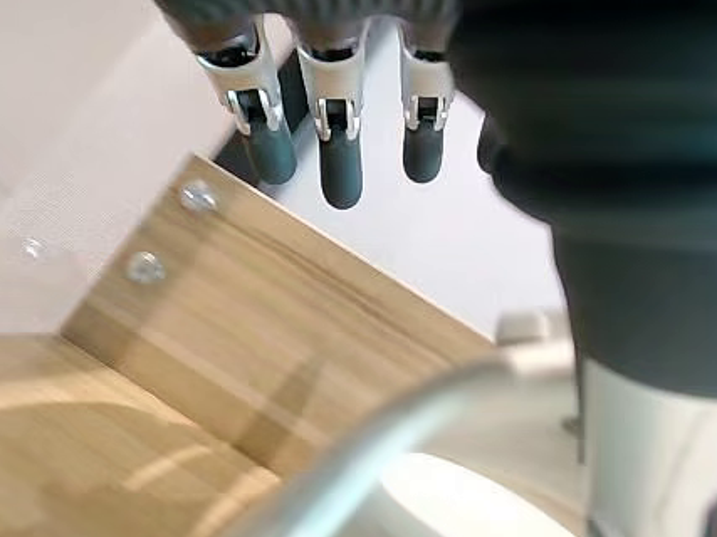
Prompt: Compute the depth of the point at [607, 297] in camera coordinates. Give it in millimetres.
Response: 62 mm

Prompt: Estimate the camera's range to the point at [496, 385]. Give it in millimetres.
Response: 94 mm

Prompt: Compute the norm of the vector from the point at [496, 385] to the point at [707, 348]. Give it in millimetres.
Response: 39 mm

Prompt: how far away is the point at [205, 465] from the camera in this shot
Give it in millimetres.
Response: 94 mm

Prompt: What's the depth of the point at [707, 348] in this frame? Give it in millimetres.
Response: 61 mm

